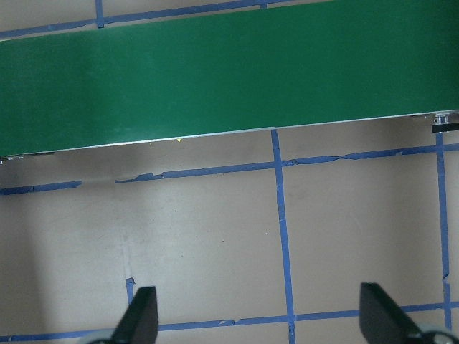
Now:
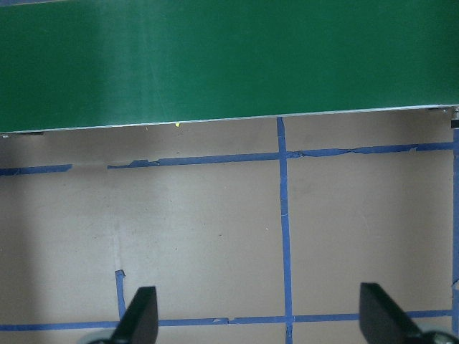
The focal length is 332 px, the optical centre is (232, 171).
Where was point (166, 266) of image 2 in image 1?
[173, 273]
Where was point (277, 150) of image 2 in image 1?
[272, 160]
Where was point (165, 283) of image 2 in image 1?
[173, 289]
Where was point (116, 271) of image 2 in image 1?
[126, 280]
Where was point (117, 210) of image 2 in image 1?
[125, 221]
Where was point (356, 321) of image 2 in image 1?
[355, 319]
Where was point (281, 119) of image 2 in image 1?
[275, 131]
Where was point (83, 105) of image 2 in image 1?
[92, 126]
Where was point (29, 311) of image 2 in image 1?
[45, 321]
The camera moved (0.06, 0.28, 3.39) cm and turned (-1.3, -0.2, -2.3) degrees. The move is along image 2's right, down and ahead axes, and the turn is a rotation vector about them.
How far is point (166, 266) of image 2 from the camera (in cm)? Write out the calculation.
Same point in image 1: (173, 273)
Lens distortion: small
Without the rotation = (173, 273) rotated by (1.3, 0.2, 2.3) degrees = (171, 262)
Shift in x = 171 - 166 = 5 px, too small to triangulate
Depth by eye: about 49.1 cm
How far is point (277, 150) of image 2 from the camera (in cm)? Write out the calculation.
Same point in image 1: (272, 160)
Lens distortion: small
Without the rotation = (272, 160) rotated by (1.3, 0.2, 2.3) degrees = (274, 154)
Shift in y = 154 - 150 = 4 px, too small to triangulate
Depth by eye: about 46.7 cm
